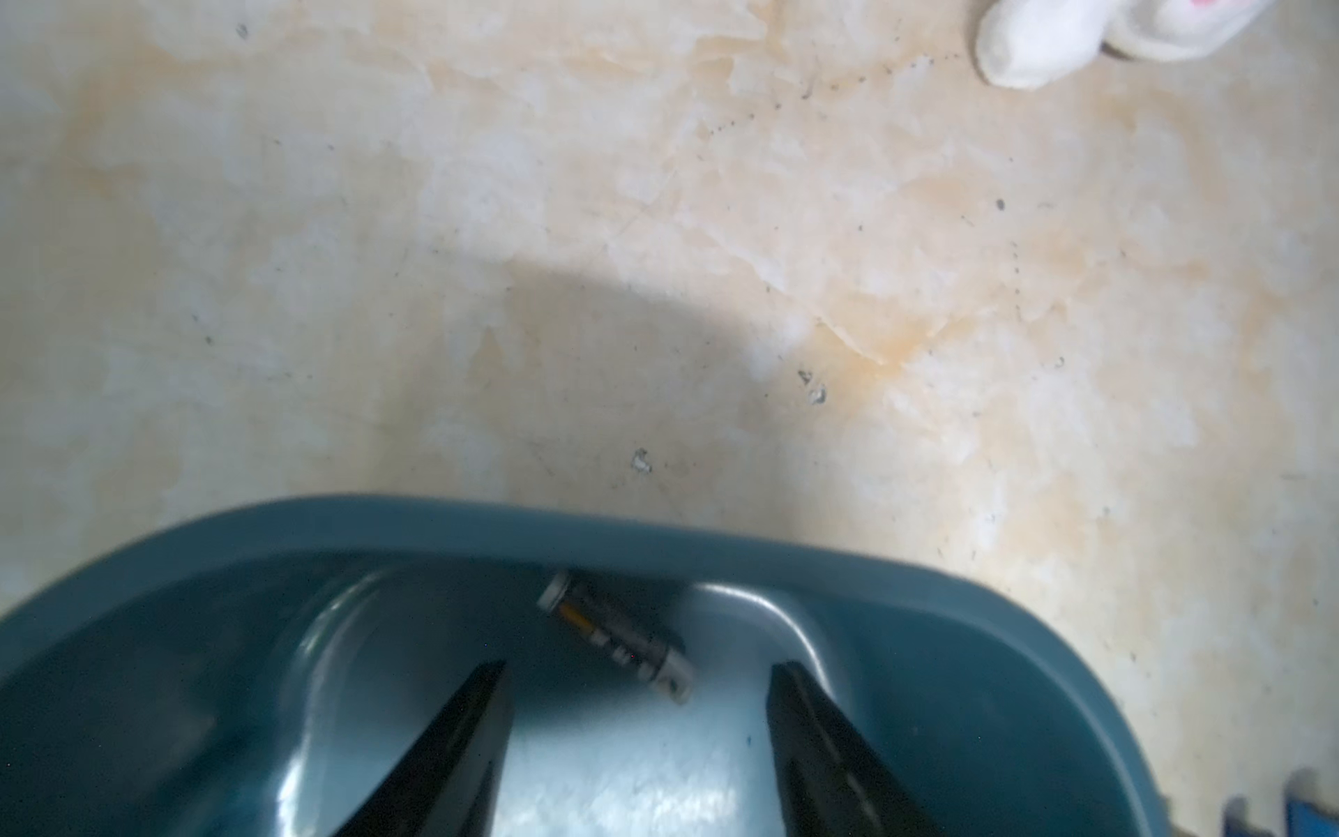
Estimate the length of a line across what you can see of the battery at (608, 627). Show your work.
True span: about 4.4 cm
Endpoints: (548, 584), (692, 686)
Span in the image = sqrt((692 - 548)^2 + (686 - 584)^2) = 176 px
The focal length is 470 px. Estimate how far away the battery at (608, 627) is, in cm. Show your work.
Distance from the camera = focal length * true span / span in the image = 470 * 4.4 / 176 = 11.8 cm
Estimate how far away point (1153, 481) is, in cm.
15.4
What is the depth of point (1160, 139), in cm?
16.7
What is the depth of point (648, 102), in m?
0.133
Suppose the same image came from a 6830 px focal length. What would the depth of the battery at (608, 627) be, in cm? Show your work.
Distance from the camera = focal length * true span / span in the image = 6830 * 4.4 / 176 = 170.8 cm
